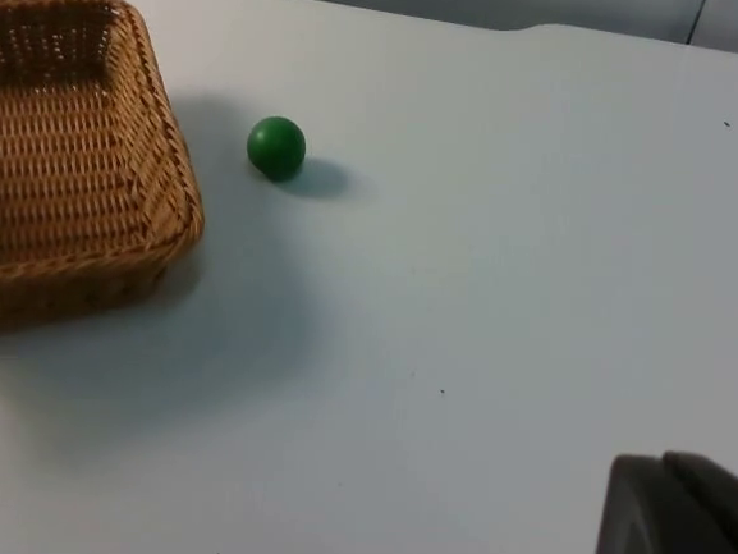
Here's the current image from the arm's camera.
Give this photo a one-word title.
Tabletop
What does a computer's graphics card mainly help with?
Drawing images on the screen
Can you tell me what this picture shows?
A brown woven basket and a small green ball sit on a white surface, with part of a dark object showing in the bottom right corner.
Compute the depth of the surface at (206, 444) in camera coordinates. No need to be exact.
43 centimeters
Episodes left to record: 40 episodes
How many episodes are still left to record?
40 episodes
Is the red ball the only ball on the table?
There is only one ball in view, but it is green, not red.
